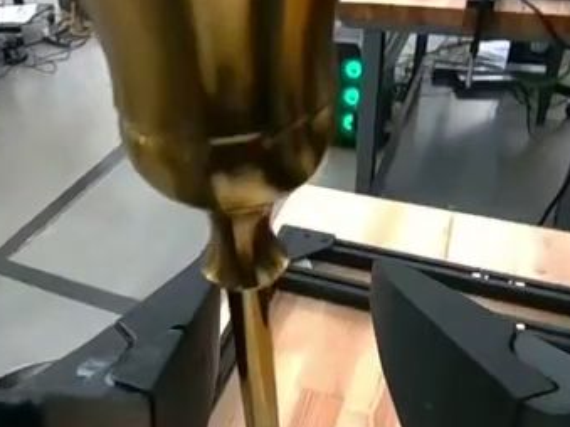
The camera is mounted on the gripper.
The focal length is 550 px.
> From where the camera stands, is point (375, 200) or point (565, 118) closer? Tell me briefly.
It's point (375, 200).
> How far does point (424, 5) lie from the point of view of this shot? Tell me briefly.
About 1.31m.
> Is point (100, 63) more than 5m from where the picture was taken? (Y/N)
N.
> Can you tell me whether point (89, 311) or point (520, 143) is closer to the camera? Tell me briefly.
It's point (89, 311).
